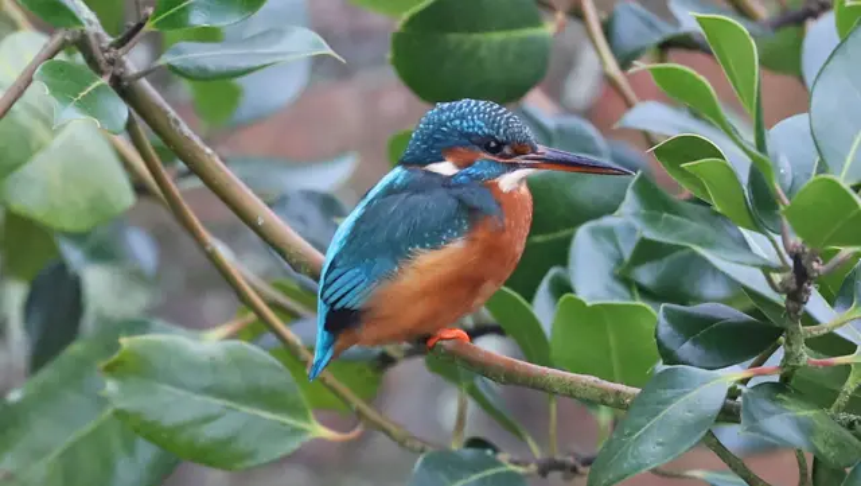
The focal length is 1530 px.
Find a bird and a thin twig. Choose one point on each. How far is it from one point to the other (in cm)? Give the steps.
Bird: pixel (435, 230), depth ≈ 48.8 cm
Thin twig: pixel (257, 300), depth ≈ 53.3 cm
Offset across the image ≈ 6.6 cm
Depth offset = 53.3 − 48.8 = 4.5 cm
Straight-line distance = √(offset across the image² + depth offset²) = √(6.6² + 4.5²) = 8.0 cm
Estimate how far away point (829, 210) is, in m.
0.37
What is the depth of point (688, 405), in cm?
40.7
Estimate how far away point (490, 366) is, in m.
0.46
